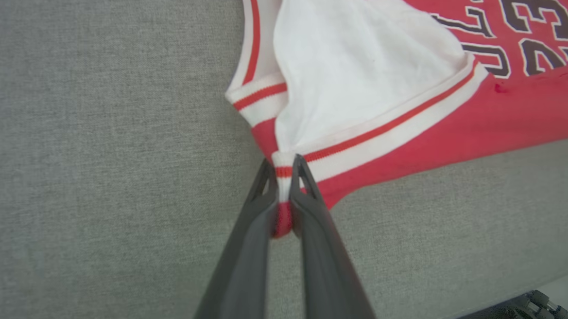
Q1. From where the camera stands, is the spot at pixel (497,234) or the spot at pixel (19,184) closer?
[A] the spot at pixel (497,234)
[B] the spot at pixel (19,184)
A1. B

Q2. What's the range from the camera to the spot at pixel (432,17)?
[A] 48.3 cm
[B] 80.8 cm
[C] 17.2 cm
[D] 28.8 cm
A2. C

Q3. Out of the spot at pixel (337,267) and the spot at pixel (518,86), which one is the farther away?
[A] the spot at pixel (518,86)
[B] the spot at pixel (337,267)
A3. A

